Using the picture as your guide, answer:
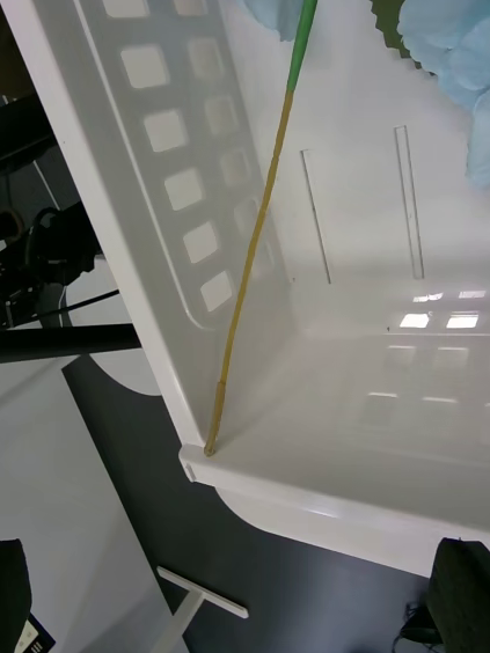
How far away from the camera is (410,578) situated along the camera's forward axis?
153.7 centimetres

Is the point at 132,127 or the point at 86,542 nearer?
the point at 132,127

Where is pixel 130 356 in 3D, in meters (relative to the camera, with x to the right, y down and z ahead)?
(-0.437, 0.113, 1.718)

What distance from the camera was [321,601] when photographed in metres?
1.869

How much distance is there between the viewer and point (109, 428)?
2070 mm

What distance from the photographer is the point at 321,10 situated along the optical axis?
7.67 inches

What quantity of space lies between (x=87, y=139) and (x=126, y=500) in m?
2.454

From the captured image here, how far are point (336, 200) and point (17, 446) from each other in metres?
1.899

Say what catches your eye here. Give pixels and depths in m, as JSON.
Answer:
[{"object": "long stem", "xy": [262, 214], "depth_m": 0.242}]

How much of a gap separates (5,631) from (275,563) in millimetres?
2051

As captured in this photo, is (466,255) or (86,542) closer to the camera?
(466,255)

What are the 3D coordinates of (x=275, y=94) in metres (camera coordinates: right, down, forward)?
(0.015, -0.113, 0.221)

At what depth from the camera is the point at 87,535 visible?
2.119m

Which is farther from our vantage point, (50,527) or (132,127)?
(50,527)

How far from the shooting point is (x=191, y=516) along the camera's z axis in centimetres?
207.0

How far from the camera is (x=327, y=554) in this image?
5.572ft

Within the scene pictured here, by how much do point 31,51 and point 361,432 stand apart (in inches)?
7.70

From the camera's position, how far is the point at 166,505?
2146 mm
